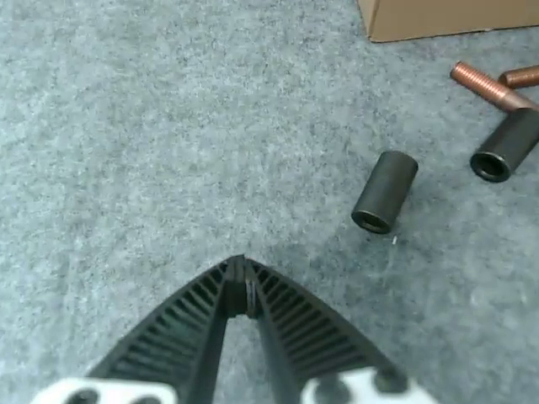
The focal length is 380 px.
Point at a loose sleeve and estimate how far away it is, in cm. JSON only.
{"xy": [386, 192], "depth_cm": 16.1}
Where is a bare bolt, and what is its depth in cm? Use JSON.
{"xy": [488, 84], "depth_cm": 19.0}
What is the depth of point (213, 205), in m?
0.179
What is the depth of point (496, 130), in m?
0.176
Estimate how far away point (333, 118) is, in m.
0.195
